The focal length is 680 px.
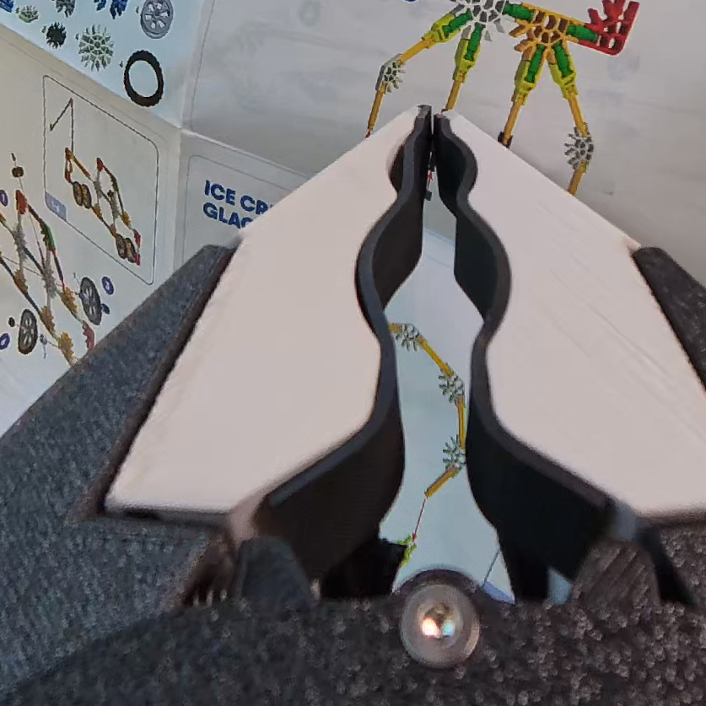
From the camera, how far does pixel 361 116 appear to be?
6.30 inches

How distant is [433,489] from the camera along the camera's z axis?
184mm

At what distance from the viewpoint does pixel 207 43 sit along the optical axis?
0.587 feet

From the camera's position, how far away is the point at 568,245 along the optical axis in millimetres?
93

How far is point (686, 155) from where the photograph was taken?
12.4 cm

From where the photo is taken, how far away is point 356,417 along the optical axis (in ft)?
0.25

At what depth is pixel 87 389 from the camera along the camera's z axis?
0.271ft

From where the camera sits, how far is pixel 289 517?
7.3cm
